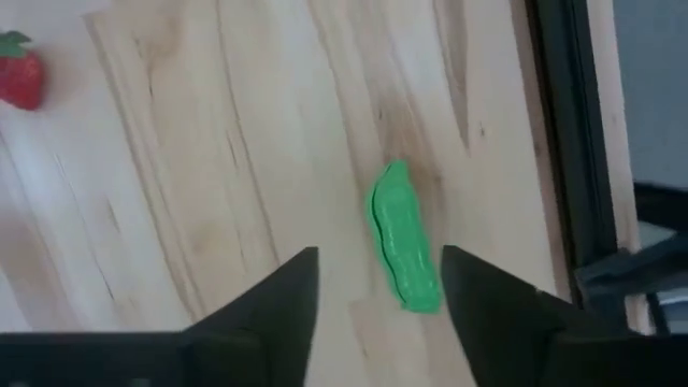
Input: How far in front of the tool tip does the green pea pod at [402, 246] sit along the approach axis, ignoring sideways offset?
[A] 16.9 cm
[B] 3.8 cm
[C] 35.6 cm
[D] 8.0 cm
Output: D
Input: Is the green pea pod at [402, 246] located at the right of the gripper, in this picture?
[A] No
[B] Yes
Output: B
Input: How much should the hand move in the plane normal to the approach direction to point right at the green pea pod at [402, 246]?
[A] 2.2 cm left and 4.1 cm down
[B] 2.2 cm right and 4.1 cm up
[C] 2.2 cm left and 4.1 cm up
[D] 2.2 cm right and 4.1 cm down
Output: D
